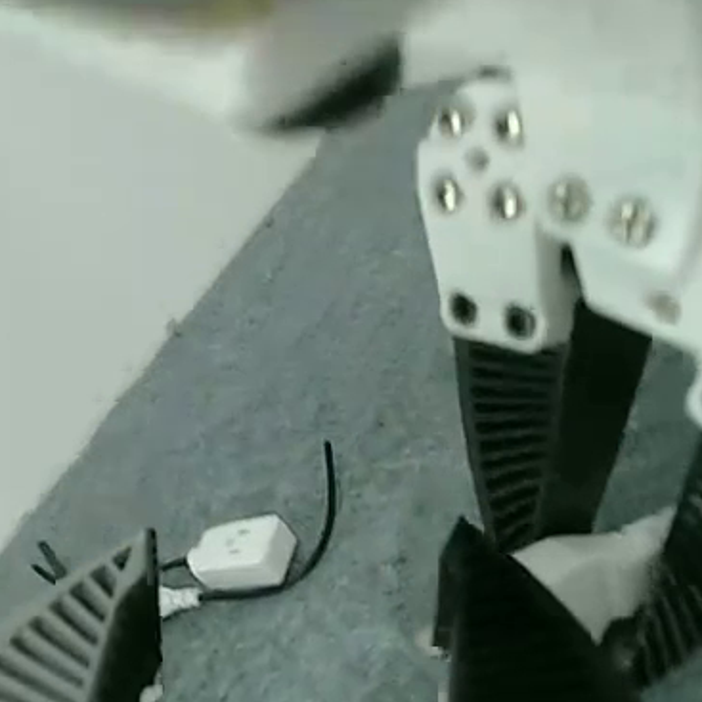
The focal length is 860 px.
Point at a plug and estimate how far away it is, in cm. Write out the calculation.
Pixel: (243, 553)
Endpoints: (241, 521), (241, 588)
Size in the image = 588 − 521 = 67 px
Real size ≈ 3.3 cm
Depth = focal length × real size / size in the image = 860 × 3.3 / 67 = 42.4 cm
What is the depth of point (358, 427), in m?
0.475
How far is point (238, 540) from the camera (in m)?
0.428
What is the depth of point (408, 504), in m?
0.413
